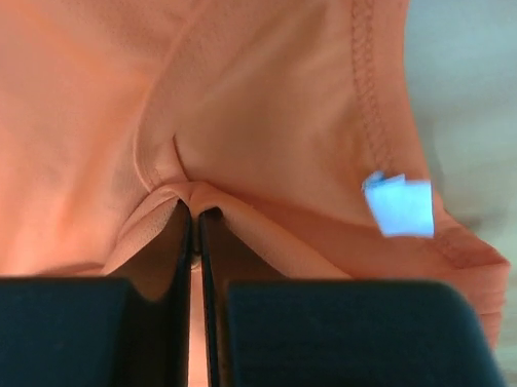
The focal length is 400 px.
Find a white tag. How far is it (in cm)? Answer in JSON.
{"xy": [400, 203], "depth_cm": 13.2}
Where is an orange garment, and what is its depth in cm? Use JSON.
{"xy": [86, 70], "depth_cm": 11.9}
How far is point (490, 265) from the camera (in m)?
0.144
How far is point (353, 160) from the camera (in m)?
0.127
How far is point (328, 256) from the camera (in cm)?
14.5
